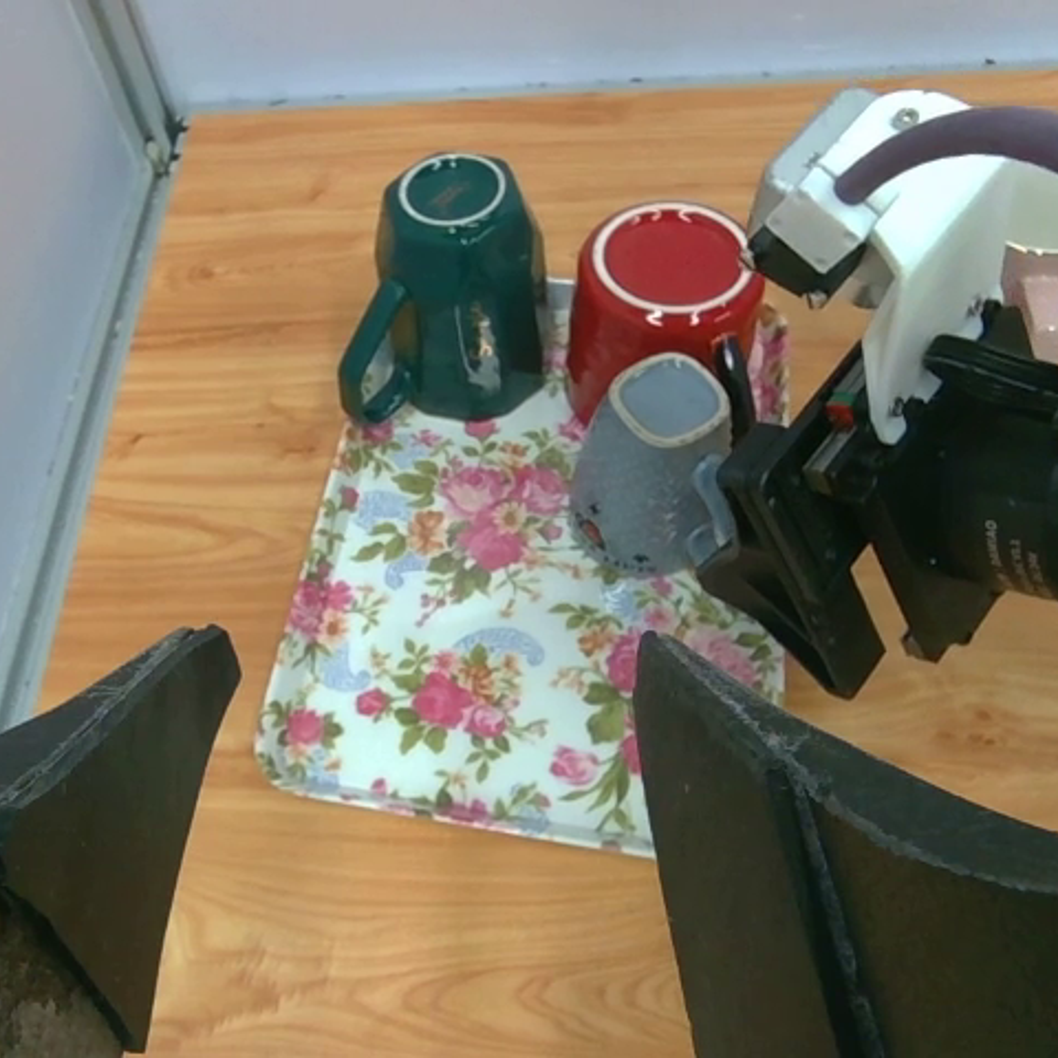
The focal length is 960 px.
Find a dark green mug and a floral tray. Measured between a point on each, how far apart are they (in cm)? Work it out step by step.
Dark green mug: at (448, 342), depth ≈ 44.9 cm
Floral tray: at (448, 715), depth ≈ 41.2 cm
Gap in the image plane ≈ 16.8 cm
Depth gap = 44.9 - 41.2 = 3.7 cm
Straight-line distance = √(gap in the image plane² + depth gap²) = √(16.8² + 3.7²) = 17.2 cm
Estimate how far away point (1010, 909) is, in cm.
5.4
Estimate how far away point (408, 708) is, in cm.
41.5
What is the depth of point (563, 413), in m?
0.49
